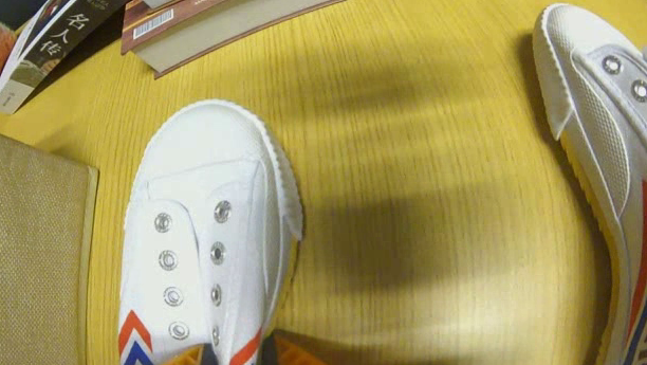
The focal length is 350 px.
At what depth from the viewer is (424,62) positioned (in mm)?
193

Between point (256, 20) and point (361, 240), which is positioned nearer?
point (361, 240)

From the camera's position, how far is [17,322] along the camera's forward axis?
126 millimetres

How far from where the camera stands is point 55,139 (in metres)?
0.26

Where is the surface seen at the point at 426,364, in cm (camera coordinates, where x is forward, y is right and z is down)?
(13.5, 5.3, 9.3)

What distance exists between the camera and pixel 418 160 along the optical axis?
6.82 inches

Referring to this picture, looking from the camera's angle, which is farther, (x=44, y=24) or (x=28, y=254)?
(x=44, y=24)

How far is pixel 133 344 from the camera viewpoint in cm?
12.2

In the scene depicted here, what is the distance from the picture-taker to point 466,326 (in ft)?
0.45

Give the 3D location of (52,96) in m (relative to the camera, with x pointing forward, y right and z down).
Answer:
(0.290, -0.293, -0.120)

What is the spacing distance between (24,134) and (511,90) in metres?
0.46

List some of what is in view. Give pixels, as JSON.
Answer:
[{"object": "white canvas shoe", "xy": [204, 233]}]

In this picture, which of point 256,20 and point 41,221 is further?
point 256,20

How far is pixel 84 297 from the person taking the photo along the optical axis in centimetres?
18.4

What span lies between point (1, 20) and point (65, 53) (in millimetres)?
532

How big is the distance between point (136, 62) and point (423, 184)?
0.26m

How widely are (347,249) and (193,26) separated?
19.1 cm

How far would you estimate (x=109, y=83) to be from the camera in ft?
0.86
